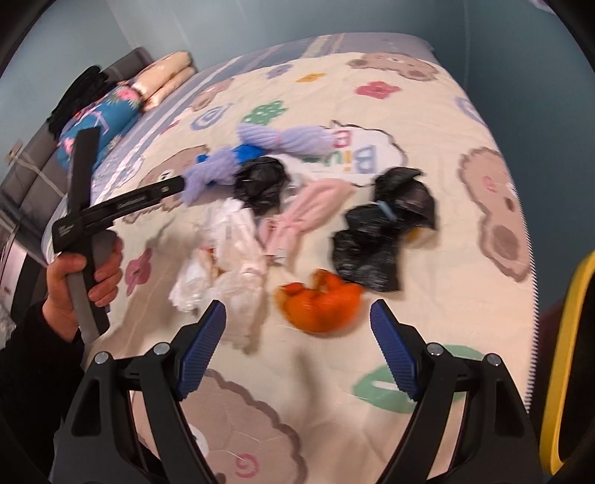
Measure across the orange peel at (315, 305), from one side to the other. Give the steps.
Actual size: about 5.1 cm
Edges: (303, 332), (330, 272)
Size in the image = sqrt((330 - 303)^2 + (332 - 272)^2) = 66 px
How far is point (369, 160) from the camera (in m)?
0.258
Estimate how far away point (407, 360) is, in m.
0.073
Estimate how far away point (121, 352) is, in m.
0.208
